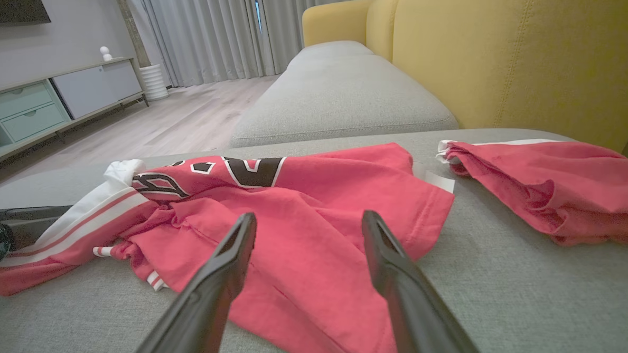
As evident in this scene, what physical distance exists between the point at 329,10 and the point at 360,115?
2.243 meters

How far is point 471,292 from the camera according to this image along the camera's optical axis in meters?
0.169

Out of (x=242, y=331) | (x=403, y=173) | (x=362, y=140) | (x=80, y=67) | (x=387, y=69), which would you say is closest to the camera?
(x=242, y=331)

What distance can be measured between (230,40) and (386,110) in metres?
3.422

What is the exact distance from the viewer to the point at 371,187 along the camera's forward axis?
0.715 feet

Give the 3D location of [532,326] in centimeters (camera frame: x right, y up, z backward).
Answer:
(13.2, -9.0, -14.8)

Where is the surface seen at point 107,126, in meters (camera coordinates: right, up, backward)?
(-1.822, 0.441, -2.245)

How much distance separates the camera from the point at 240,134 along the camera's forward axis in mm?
626

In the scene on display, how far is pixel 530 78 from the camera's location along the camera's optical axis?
1.566ft

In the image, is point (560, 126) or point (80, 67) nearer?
point (560, 126)

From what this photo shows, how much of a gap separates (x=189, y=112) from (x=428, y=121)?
223.0 cm

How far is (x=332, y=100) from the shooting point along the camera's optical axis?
26.46 inches

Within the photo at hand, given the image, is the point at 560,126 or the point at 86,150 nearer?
the point at 560,126

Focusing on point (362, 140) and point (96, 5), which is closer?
point (362, 140)

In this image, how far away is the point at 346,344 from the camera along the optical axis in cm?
12.8

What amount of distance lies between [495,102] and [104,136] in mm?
2494

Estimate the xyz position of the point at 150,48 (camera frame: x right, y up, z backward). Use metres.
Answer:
(-2.056, 1.614, -3.292)

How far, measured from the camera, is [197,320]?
0.061 meters

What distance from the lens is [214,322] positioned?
65 millimetres

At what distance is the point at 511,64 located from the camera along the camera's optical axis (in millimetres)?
484

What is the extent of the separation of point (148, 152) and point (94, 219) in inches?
62.85

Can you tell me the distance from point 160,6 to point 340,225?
164.94 inches

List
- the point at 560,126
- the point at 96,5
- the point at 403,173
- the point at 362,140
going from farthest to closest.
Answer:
the point at 96,5 > the point at 560,126 > the point at 362,140 > the point at 403,173
